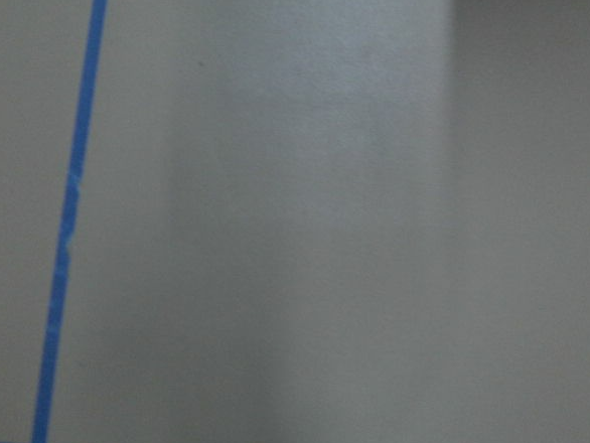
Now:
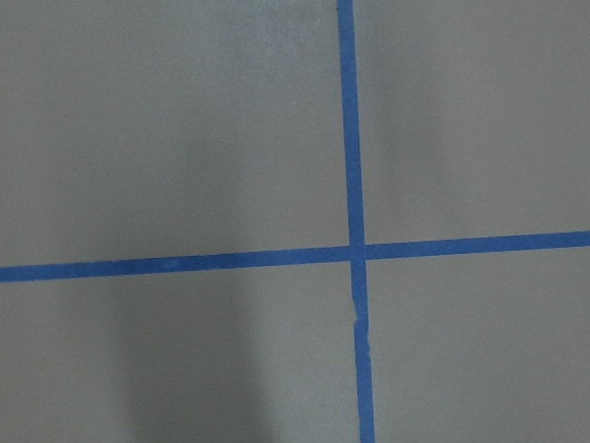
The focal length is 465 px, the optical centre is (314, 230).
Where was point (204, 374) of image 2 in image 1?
out of view
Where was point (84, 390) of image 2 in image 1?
out of view
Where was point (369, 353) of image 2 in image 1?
out of view
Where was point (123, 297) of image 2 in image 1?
out of view
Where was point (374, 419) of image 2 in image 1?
out of view
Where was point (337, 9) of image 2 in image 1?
out of view
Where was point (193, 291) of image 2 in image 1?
out of view
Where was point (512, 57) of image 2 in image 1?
out of view
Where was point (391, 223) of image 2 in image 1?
out of view
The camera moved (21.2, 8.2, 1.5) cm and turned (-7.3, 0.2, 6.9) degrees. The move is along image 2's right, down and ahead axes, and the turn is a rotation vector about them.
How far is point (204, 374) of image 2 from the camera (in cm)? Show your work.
In image 1: out of view, so can't triangulate
Depth ≈ 30.3 cm
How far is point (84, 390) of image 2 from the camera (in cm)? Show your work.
In image 1: out of view, so can't triangulate
Depth ≈ 30.1 cm
